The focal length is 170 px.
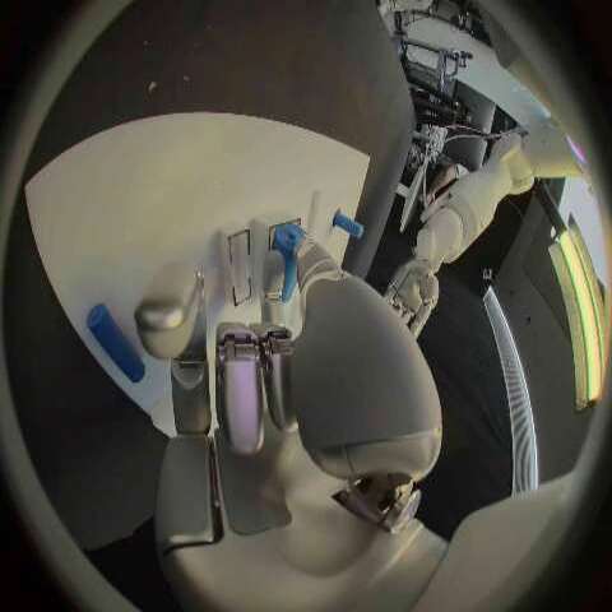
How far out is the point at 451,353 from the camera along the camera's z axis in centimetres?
103.6

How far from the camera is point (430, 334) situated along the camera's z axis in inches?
43.24

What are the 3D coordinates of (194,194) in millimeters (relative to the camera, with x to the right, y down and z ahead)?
(-68, -56, 88)

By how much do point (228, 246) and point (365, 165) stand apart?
0.27 meters

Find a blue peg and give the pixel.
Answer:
[287, 259]

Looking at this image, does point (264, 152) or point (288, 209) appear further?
point (288, 209)

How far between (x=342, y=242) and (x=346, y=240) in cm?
1.5

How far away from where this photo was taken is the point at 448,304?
1.41 metres

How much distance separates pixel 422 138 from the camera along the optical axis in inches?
30.40

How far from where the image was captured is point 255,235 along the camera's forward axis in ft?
0.43

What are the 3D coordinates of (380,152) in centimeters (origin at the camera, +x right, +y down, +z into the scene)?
(16.2, -25.3, 28.1)

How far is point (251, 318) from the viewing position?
193 millimetres

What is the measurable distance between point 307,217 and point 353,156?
11.8cm

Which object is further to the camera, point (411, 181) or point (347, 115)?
point (411, 181)

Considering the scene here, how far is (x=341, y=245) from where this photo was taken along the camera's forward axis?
31.8 cm

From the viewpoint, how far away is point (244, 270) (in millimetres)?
139

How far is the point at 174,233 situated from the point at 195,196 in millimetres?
23

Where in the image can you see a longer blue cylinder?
[115,342]

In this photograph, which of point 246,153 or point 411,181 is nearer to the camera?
point 246,153
